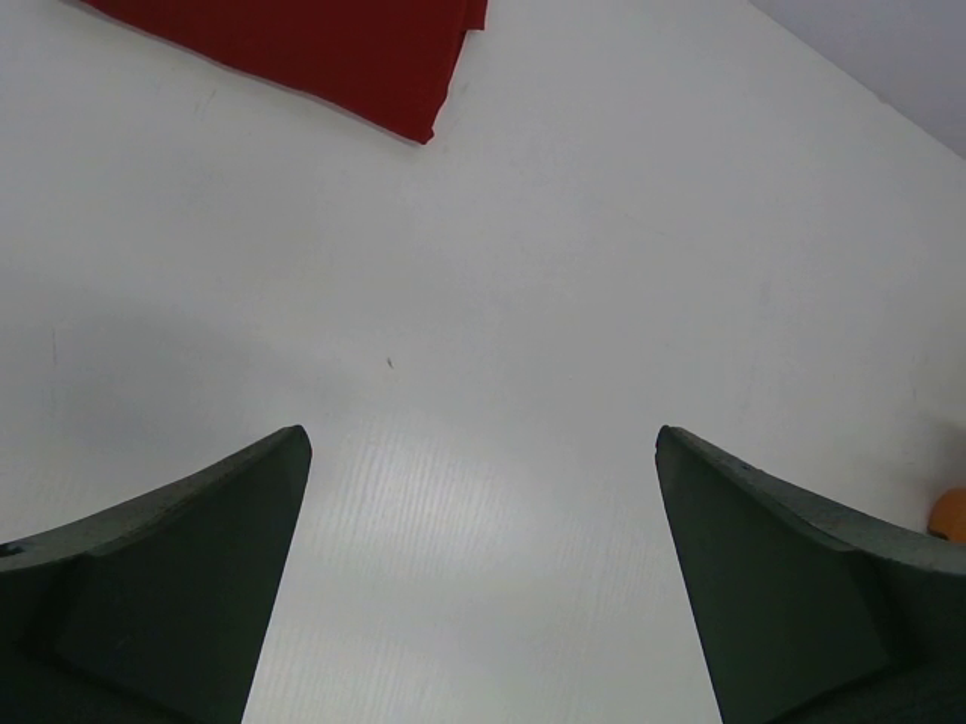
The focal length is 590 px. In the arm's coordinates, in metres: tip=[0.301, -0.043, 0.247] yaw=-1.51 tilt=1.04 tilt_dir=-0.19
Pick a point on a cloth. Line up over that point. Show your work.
Cloth: at (381, 59)
Going straight down, the gripper lands at: (335, 437)
Offset right in the picture ≈ 0.018 m
Offset up in the picture ≈ 0.236 m
Picture right, in the arm's axes = (cos(yaw), sin(yaw)) = (cos(-1.51), sin(-1.51)) = (0.061, -0.998)
Picture up, in the arm's axes = (-sin(yaw), cos(yaw)) = (0.998, 0.061)
Move = offset right · picture right + offset up · picture up = 0.018 · (0.061, -0.998) + 0.236 · (0.998, 0.061) = (0.237, -0.004) m
New position = tip + move = (0.301, -0.043) + (0.237, -0.004) = (0.538, -0.047) m
Distance to move = √(0.237² + (-0.004)²) = 0.237 m
Already lined up (within 0.02 m)? 0.237 ≥ 0.02, so no
